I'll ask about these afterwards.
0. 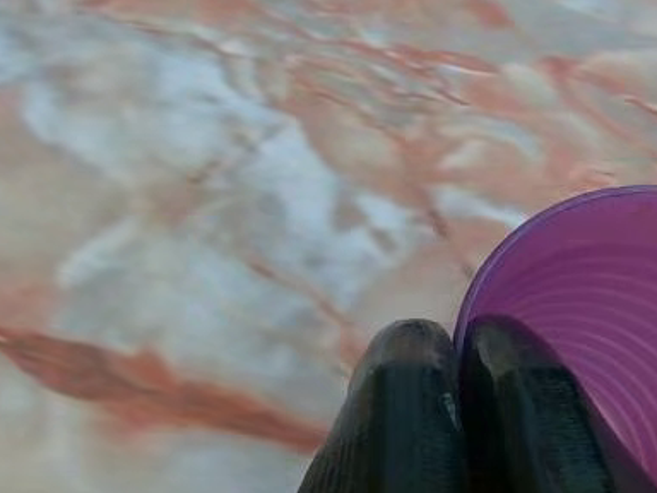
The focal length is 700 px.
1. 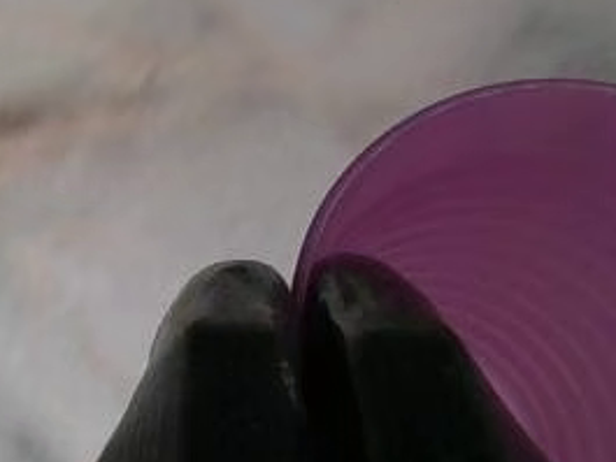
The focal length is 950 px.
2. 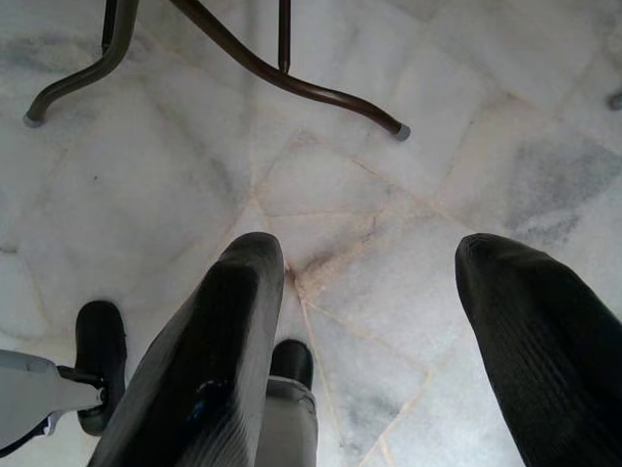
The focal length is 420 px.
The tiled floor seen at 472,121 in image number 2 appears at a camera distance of 717 mm.
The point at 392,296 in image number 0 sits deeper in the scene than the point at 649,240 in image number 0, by 96 mm.
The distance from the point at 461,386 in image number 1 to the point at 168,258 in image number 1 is 630 mm.
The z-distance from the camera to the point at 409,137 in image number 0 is 262 mm.
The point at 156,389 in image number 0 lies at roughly 191 mm from the camera.
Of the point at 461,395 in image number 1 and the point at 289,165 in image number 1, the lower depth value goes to the point at 461,395 in image number 1.
